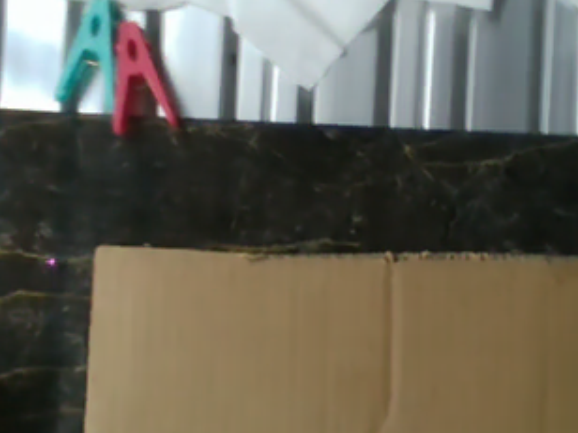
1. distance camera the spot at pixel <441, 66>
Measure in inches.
Estimated at 17.2in.
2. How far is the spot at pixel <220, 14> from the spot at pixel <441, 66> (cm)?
They're about 11.7cm apart.
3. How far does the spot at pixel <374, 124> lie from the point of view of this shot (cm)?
Roughly 43.6cm.
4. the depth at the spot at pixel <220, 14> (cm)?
The depth is 44.1cm.
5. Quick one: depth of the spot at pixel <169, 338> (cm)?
It's about 42.3cm away.
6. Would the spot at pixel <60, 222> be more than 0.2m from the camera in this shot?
yes
